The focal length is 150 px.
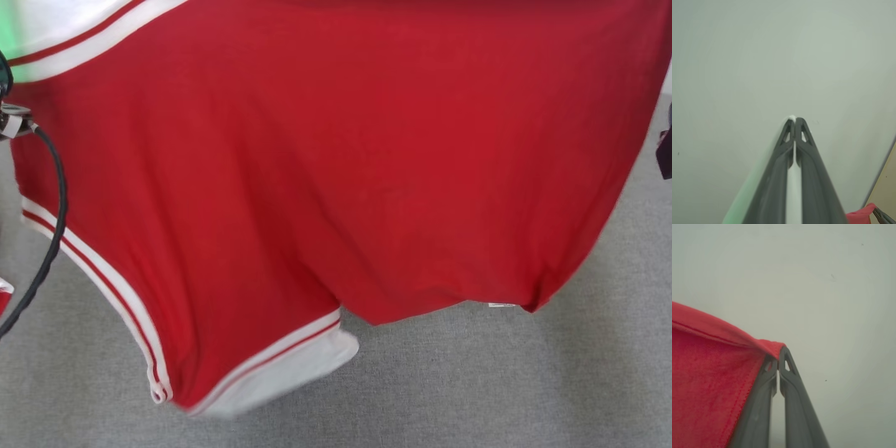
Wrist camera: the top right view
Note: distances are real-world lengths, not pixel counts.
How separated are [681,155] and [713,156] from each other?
9.1cm

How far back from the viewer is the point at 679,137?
17.32 inches

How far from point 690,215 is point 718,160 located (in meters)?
0.203

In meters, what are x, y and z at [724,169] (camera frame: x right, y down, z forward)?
(-0.208, 0.201, 0.528)

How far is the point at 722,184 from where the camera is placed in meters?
0.536

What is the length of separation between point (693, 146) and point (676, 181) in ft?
0.389

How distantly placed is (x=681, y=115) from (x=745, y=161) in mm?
263

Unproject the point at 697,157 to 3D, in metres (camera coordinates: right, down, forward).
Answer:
(-0.272, 0.144, 0.475)

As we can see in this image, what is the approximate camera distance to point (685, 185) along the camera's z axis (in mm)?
467

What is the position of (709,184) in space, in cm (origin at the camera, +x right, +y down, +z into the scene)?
(-25.3, 24.5, 50.9)

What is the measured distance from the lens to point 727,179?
54.1 centimetres

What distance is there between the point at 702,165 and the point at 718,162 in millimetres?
48

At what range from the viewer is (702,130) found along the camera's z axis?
18.41 inches

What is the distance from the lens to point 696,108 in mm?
448

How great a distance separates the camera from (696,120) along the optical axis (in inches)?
17.87

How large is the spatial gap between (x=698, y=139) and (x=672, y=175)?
0.127m

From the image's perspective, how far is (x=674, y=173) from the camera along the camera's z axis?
0.445m

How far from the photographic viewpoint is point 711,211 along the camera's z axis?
0.527 m
